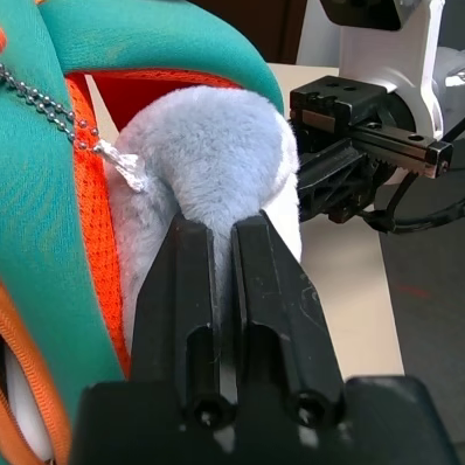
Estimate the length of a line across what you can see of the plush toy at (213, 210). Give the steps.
Real size ≈ 5.4 cm
Edges: (113, 224), (297, 199)
Apparent size = √((297 − 113)² + (224 − 199)²) = 186 px
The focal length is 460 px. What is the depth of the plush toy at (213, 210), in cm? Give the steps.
Distance from the camera = focal length × real size ÷ apparent size = 460 × 5.4 ÷ 186 = 13.4 cm
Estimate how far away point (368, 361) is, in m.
0.326
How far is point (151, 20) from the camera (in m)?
0.144
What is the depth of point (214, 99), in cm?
13.5
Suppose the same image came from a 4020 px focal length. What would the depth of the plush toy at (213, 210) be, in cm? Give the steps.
Distance from the camera = focal length × real size ÷ apparent size = 4020 × 5.4 ÷ 186 = 116.7 cm
